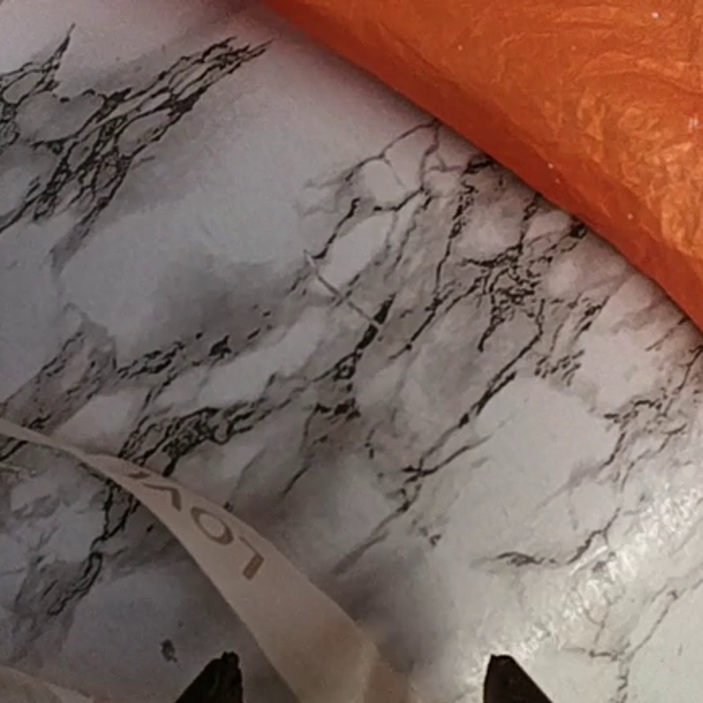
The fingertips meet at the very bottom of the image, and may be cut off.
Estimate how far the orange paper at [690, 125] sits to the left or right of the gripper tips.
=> I need to move sideways to line up with the orange paper, and the move is 6.7 centimetres to the right.
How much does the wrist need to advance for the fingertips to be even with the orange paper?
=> The orange paper lies ahead of the gripper tips, along the gripper axis, by 4.1 centimetres.
